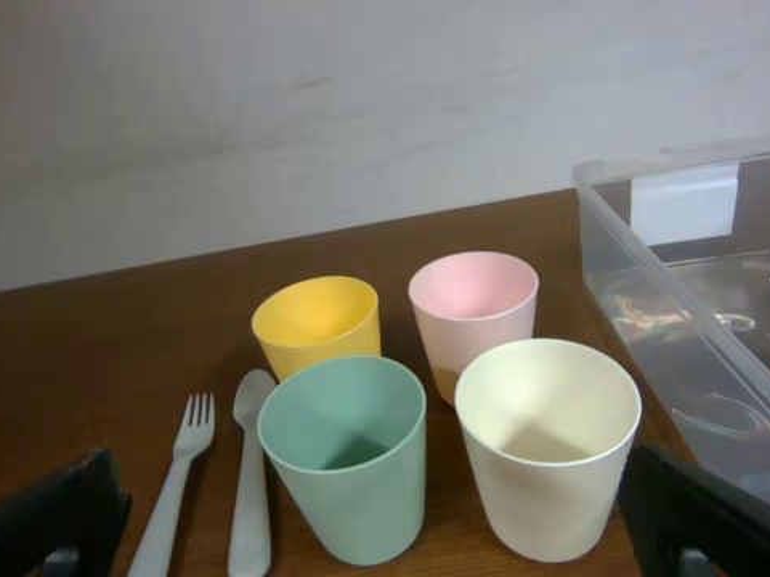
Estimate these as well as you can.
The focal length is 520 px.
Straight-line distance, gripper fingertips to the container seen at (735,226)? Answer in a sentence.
From the fingertips, the distance to the container comes to 441mm.

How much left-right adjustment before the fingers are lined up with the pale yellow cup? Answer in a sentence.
I need to move sideways to line up with the pale yellow cup, and the move is 43mm to the left.

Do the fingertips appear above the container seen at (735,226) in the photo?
No.

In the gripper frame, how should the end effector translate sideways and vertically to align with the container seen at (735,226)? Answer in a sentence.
To center the container seen at (735,226) on the tool axis, the gripper moves 287mm to the right and 65mm down.

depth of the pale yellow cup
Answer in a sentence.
The camera depth at the pale yellow cup is 352mm.

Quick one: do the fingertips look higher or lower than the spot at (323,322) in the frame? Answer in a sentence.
The fingertips are lower in the frame.

